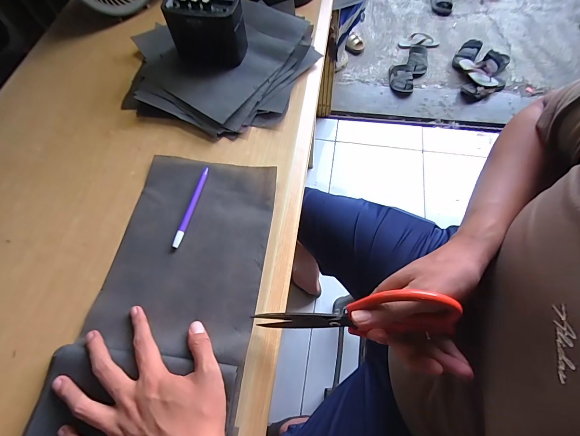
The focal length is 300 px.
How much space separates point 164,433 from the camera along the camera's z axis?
0.28 metres

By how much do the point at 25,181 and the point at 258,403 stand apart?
0.48 meters

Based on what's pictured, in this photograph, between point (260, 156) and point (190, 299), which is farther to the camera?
point (260, 156)

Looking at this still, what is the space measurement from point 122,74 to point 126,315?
0.47m

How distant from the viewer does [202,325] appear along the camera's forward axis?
14.38 inches

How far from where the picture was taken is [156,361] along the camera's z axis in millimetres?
327

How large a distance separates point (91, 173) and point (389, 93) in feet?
4.96

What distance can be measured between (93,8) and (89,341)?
64.5cm

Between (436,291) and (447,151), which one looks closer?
(436,291)

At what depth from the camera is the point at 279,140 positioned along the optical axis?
19.62 inches

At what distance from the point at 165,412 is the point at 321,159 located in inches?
49.03

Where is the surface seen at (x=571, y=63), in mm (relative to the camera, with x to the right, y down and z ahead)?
(1576, -865, 1692)

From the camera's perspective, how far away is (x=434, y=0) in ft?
6.55

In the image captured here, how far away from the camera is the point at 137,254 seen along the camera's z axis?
16.48 inches

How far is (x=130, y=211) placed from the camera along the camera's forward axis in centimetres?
45.2

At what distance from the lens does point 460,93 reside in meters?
1.56

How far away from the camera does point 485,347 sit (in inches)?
10.80

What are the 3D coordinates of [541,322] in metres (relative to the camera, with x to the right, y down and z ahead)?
(0.179, 0.075, 0.215)

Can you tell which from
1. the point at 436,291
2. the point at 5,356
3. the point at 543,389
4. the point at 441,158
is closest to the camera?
the point at 543,389

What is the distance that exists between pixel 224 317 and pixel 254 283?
55 mm

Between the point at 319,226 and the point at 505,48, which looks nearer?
the point at 319,226

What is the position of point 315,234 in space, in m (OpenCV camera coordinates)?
(0.052, 0.033, 0.613)

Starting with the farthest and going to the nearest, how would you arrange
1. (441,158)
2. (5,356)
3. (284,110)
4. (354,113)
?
(354,113) > (441,158) > (284,110) > (5,356)
